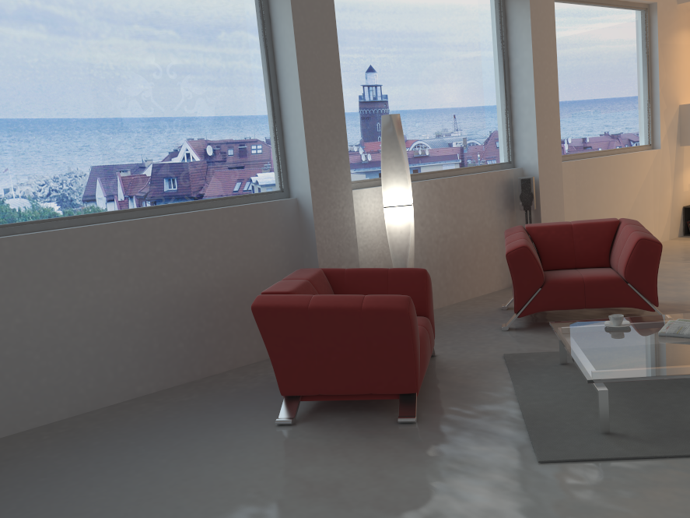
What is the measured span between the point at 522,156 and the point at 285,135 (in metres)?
2.82

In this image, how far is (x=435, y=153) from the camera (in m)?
6.50

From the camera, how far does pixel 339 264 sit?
5480mm

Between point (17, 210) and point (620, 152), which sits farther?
point (620, 152)

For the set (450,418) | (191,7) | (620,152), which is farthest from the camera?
(620,152)

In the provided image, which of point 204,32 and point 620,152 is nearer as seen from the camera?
point 204,32

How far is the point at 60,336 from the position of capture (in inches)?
174

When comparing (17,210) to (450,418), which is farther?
(17,210)

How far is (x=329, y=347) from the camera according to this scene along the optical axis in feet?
12.9

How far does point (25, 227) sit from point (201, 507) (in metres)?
2.26

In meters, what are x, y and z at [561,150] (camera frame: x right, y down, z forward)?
(2.26, -1.13, 7.15)

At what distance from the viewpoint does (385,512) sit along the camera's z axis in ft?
9.44

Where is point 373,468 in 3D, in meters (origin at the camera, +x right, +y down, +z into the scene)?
(0.14, 1.00, 3.30)

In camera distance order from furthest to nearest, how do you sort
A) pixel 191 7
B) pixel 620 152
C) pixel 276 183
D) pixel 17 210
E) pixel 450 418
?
pixel 620 152, pixel 276 183, pixel 191 7, pixel 17 210, pixel 450 418

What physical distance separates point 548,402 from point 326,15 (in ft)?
10.7

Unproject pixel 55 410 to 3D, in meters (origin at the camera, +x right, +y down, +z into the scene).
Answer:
(-1.84, 0.96, 4.43)

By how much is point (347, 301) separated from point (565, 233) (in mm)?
2778

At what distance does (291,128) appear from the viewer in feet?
17.5

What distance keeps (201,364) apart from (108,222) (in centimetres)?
120

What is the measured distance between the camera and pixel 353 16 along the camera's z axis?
19.1ft

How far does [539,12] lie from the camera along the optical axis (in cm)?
680

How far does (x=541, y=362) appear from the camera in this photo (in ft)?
15.0

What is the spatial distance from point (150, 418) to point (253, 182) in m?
1.96
